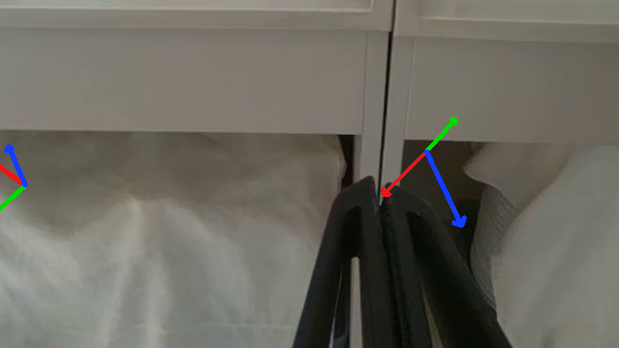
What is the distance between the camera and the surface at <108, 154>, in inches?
32.1 inches
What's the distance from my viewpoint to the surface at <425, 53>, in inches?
19.1 inches
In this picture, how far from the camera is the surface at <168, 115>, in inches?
20.8 inches
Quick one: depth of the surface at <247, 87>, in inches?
20.0 inches
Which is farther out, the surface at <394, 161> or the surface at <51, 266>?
The surface at <51, 266>
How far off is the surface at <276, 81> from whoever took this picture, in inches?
19.9 inches
